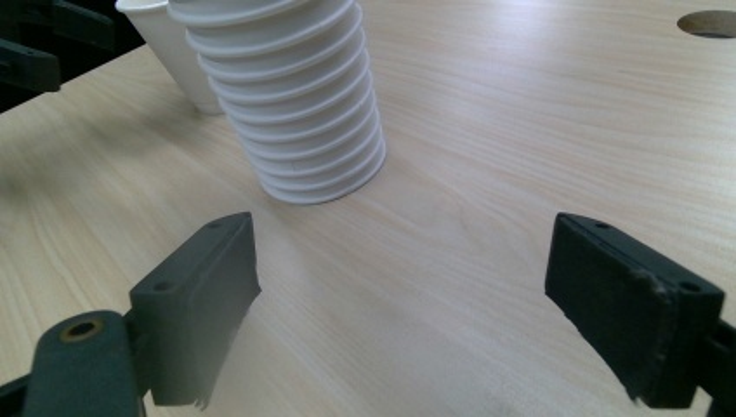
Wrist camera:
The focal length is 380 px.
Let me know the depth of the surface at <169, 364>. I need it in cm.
6.8 cm

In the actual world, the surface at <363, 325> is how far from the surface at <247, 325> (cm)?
5.7 cm

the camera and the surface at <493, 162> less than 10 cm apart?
No

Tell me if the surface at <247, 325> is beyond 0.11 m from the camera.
Yes

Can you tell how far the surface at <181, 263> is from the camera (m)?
0.075 m

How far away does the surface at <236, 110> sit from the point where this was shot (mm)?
190 mm

